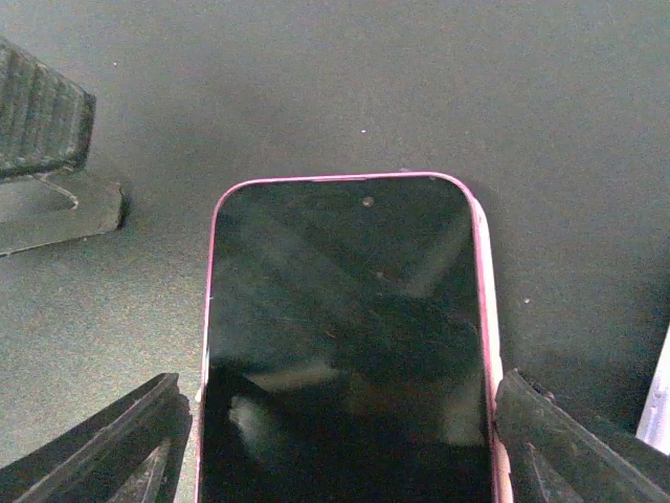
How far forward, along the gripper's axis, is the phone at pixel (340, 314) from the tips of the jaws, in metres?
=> 0.016
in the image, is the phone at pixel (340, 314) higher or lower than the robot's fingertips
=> higher
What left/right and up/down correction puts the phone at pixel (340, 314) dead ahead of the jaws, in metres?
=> 0.001 to the left, 0.012 up
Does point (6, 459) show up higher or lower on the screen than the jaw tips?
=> lower
